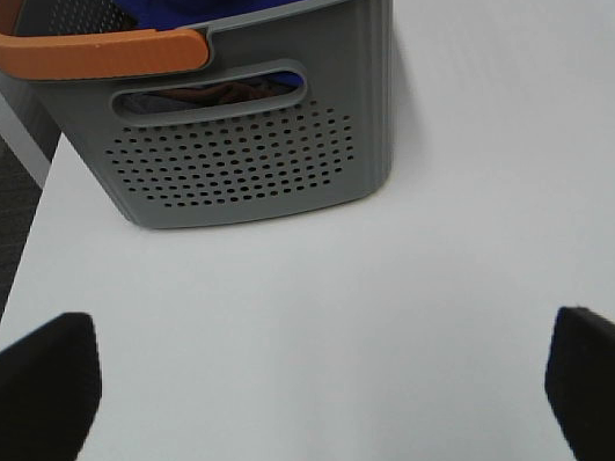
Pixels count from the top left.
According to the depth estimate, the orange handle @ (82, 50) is 12.2 inches from the camera.
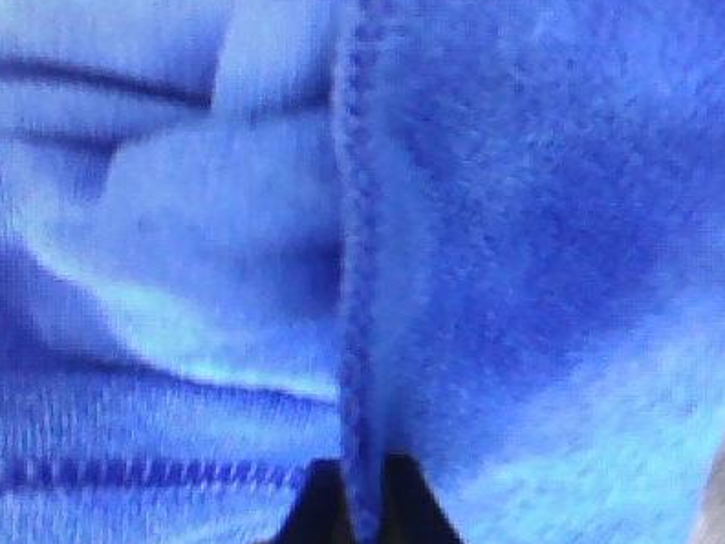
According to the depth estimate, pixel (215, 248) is 4.9 inches from the camera.
